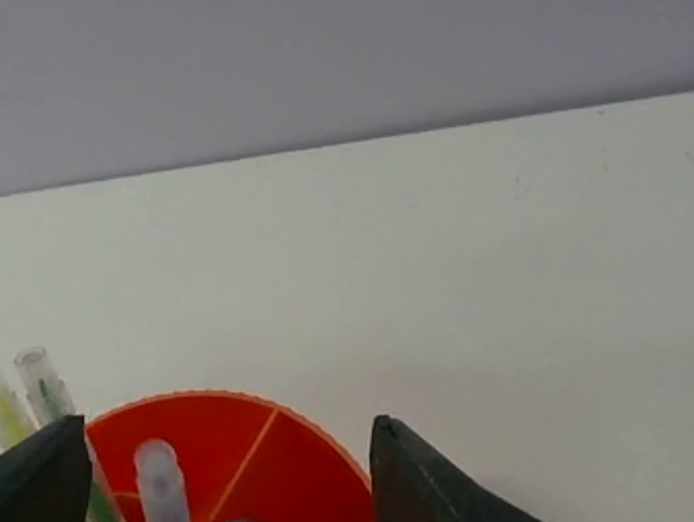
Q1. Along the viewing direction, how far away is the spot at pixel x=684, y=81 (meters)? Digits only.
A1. 0.383

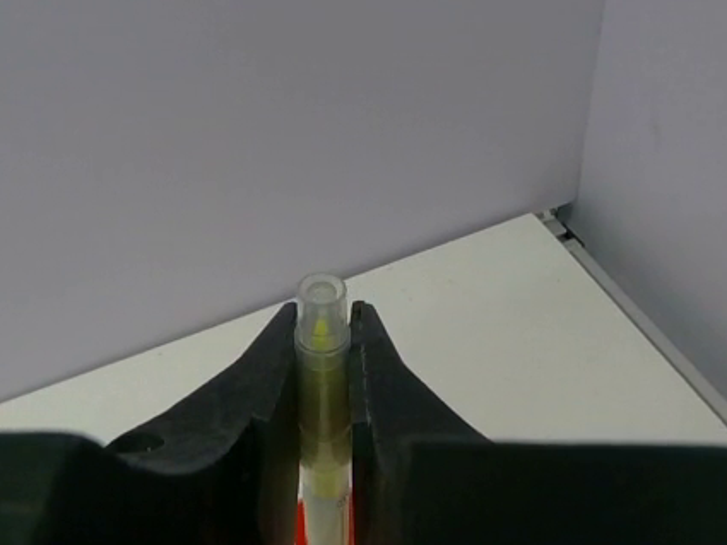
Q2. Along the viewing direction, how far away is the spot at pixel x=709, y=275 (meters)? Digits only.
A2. 0.423

